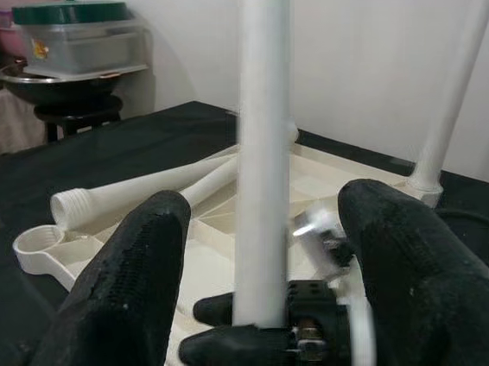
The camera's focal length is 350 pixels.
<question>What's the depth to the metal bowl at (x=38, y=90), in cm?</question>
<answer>89.9 centimetres.</answer>
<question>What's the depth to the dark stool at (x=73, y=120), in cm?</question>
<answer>97.3 centimetres.</answer>
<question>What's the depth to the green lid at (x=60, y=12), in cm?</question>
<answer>85.2 centimetres.</answer>
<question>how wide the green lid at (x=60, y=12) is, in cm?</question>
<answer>5.2 centimetres.</answer>
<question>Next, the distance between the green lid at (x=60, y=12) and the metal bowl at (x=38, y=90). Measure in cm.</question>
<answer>20.5 centimetres.</answer>
